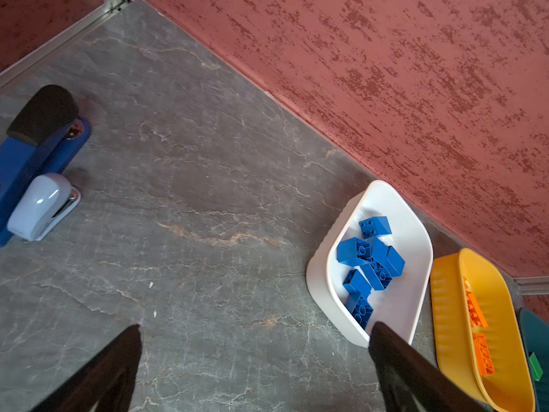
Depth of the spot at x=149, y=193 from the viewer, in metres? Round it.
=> 0.28
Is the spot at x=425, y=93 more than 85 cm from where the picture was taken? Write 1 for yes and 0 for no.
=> 0
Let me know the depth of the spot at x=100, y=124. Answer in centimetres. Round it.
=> 28
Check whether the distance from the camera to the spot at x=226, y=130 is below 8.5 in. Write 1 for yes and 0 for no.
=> 0
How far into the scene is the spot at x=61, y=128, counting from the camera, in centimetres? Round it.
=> 22
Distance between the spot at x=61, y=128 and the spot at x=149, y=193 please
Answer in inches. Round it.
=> 4
